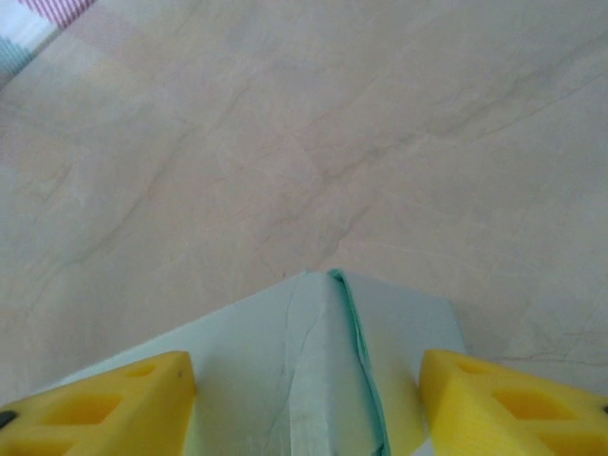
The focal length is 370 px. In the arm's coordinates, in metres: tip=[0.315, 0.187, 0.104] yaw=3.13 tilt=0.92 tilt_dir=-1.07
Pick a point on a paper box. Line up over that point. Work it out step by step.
Paper box: at (256, 351)
Spot straight below the gripper: (305, 370)
Gap right in the image ≈ -0.008 m
Gap up in the image ≈ 0.004 m
Image right, in the arm's axes = (cos(yaw), sin(yaw)) = (cos(3.13), sin(3.13)) = (-1.000, 0.012)
Image up, in the arm's axes = (-sin(yaw), cos(yaw)) = (-0.012, -1.000)
Move = gap right × image right + gap up × image up = -0.008 × (-1.000, 0.012) + 0.004 × (-0.012, -1.000) = (0.008, -0.004) m
Goal = tip + move = (0.315, 0.187) + (0.008, -0.004) = (0.323, 0.183) m
Length of the move = √(0.008² + (-0.004)²) = 0.009 m
Lined up to begin with (within 0.02 m)? 0.009 < 0.02, so yes
